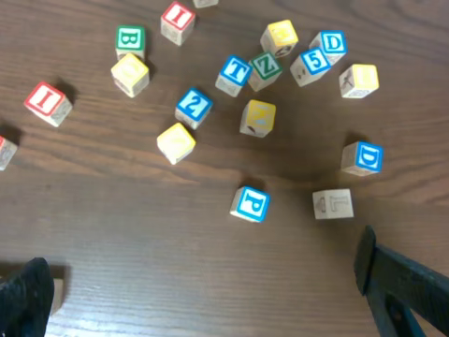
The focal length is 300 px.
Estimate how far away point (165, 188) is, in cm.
34.1
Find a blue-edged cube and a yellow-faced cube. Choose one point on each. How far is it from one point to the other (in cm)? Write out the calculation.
Blue-edged cube: pixel (251, 200), depth ≈ 31.7 cm
Yellow-faced cube: pixel (130, 70), depth ≈ 32.9 cm
Gap across the image ≈ 19.0 cm
Depth gap = 32.9 - 31.7 = 1.2 cm
Total distance = √(gap across the image² + depth gap²) = √(19.0² + 1.2²) = 19.0 cm
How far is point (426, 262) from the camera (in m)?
0.36
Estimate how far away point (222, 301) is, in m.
0.33
